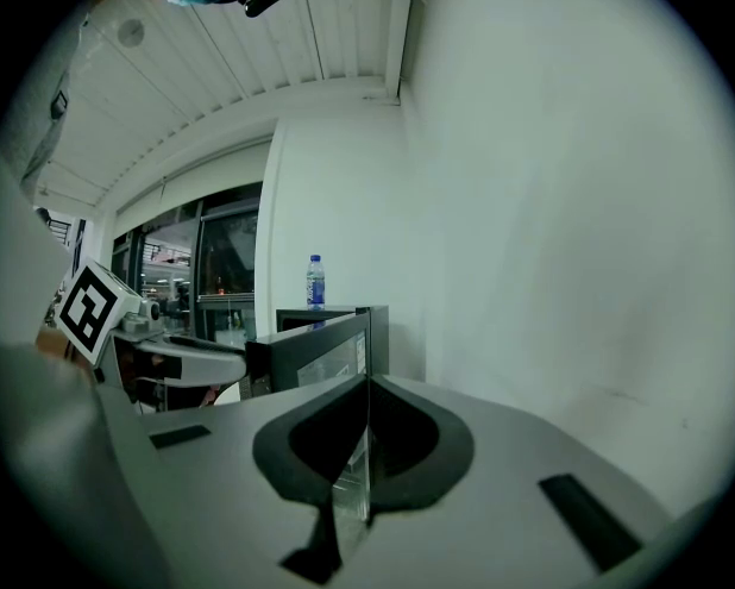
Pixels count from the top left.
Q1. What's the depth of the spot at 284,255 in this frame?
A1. 40.6 in

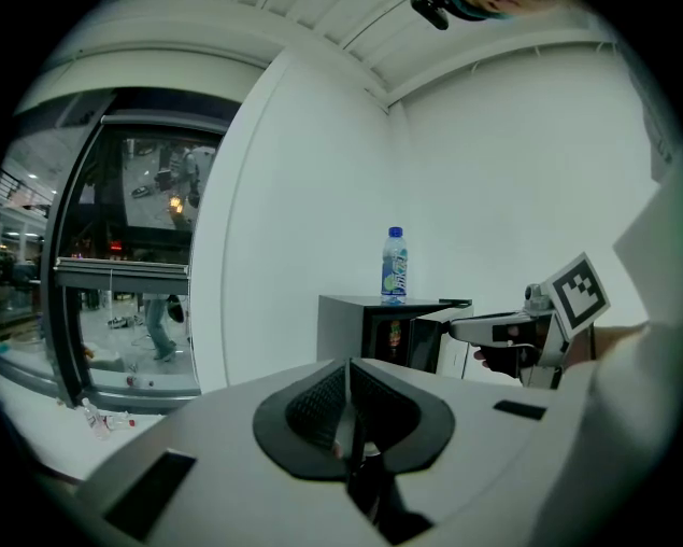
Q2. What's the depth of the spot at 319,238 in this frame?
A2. 26.3 in

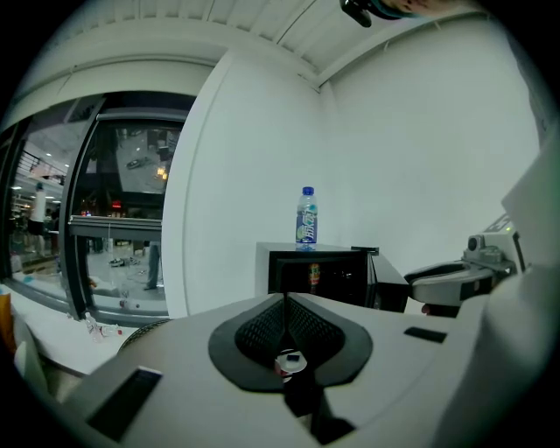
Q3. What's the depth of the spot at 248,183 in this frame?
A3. 26.4 in

